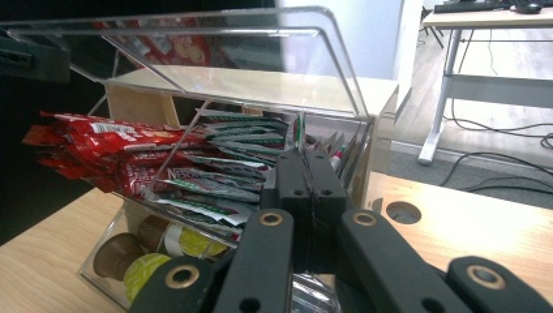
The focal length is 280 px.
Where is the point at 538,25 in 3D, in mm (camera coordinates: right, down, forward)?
(1019, -511, 1095)

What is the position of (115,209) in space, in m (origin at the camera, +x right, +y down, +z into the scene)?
(-0.290, 0.095, 0.510)

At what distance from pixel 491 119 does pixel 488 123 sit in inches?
2.88

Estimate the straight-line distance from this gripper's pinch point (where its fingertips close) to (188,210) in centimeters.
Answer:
10.1

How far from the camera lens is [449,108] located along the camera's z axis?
82.15 inches

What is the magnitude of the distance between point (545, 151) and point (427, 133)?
597mm

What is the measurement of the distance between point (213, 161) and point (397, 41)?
1.667 metres

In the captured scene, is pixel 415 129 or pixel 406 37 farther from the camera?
pixel 415 129

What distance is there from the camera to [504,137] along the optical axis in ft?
5.657

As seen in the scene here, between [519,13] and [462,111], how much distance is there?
3.317 ft

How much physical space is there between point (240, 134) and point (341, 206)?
14.1cm

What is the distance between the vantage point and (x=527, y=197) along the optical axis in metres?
1.304

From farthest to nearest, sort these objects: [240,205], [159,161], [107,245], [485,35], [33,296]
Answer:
[485,35] > [33,296] > [107,245] > [159,161] > [240,205]

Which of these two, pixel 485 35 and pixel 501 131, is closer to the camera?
pixel 485 35

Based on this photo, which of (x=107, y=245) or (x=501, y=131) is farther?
(x=501, y=131)

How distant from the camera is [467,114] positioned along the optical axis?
202.5 cm

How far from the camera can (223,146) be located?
216 millimetres

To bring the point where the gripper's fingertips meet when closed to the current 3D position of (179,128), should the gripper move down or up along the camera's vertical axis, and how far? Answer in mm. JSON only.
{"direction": "up", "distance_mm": 33}

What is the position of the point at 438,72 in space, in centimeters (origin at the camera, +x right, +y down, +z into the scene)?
(163.3, -84.6, 280.7)

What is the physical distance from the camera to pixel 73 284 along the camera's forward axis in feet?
1.256

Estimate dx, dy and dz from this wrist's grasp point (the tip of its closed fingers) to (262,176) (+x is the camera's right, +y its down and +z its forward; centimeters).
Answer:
(-1.7, 0.4, 7.1)

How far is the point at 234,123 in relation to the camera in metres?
0.212

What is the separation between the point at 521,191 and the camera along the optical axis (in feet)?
4.408

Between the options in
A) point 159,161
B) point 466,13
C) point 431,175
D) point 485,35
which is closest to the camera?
point 159,161

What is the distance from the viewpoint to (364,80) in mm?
212

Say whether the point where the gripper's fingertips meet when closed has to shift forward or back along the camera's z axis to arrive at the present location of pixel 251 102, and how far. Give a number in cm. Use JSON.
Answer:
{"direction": "forward", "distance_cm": 7.8}

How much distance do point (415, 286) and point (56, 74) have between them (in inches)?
9.87
